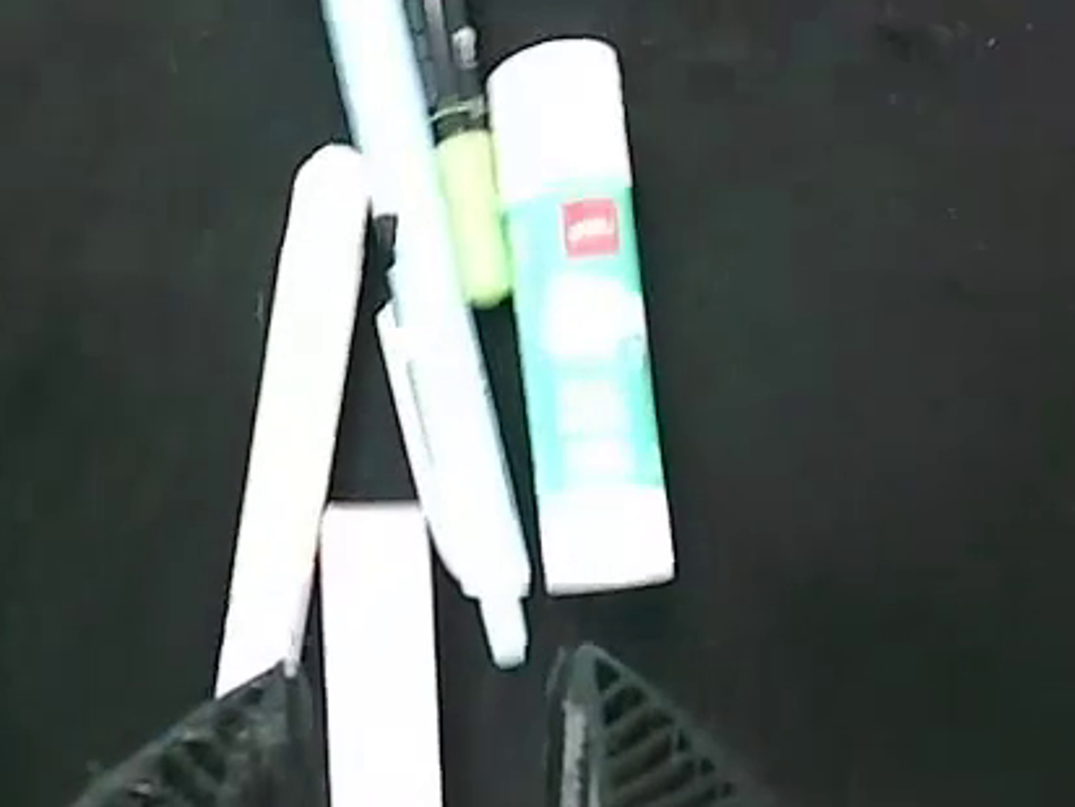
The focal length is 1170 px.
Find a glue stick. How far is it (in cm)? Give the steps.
Location: (589, 303)
Opposite edges: (548, 43), (610, 589)
Apparent span = √((610 - 548)² + (589 - 43)²) = 550 px
True span ≈ 8.5 cm
Depth = focal length · true span / apparent span = 1170 · 8.5 / 550 = 18.1 cm
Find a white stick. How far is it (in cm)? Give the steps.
Location: (295, 417)
Opposite edges: (256, 416), (336, 427)
Apparent span = √((336 - 256)² + (427 - 416)²) = 81 px
True span ≈ 1.3 cm
Depth = focal length · true span / apparent span = 1170 · 1.3 / 81 = 18.8 cm
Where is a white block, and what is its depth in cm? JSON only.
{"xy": [383, 769], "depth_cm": 17.9}
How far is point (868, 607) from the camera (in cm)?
19.5
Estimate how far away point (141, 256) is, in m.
0.196
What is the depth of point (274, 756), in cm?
12.2
